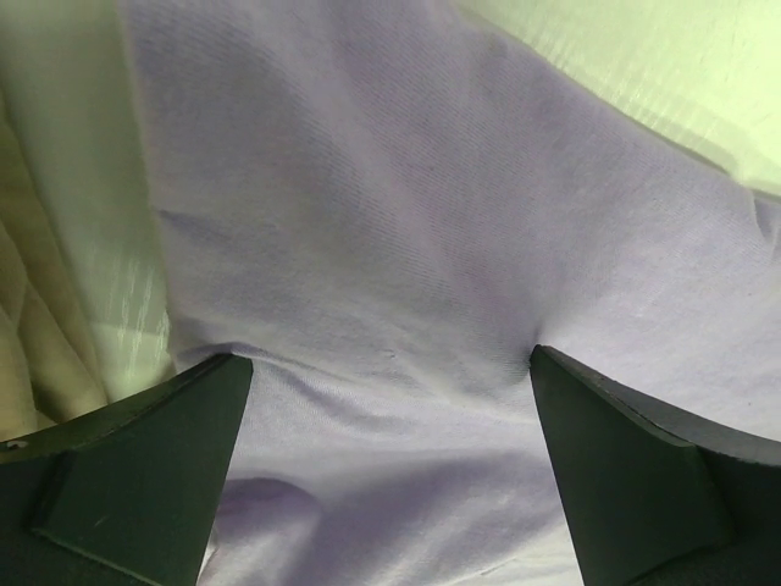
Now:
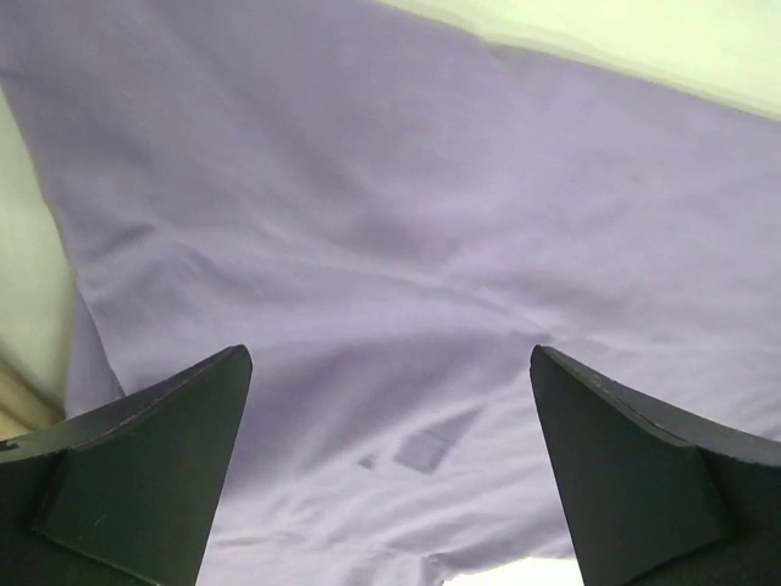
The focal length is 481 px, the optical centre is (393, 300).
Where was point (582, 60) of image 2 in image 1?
out of view
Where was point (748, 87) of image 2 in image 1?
out of view
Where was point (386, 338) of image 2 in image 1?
hidden
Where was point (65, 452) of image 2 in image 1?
on the gripper
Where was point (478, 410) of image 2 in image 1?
hidden
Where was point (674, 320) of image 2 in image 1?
out of view
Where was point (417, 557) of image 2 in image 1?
out of view
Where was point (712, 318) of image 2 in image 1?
out of view
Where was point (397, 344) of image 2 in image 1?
hidden
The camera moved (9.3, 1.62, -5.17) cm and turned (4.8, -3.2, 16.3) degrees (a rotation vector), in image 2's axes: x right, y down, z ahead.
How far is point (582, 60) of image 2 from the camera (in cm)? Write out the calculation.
In image 1: out of view, so can't triangulate
Depth by eye ≈ 18.9 cm
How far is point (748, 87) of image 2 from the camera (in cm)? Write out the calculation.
In image 1: out of view, so can't triangulate
Depth by eye ≈ 21.3 cm
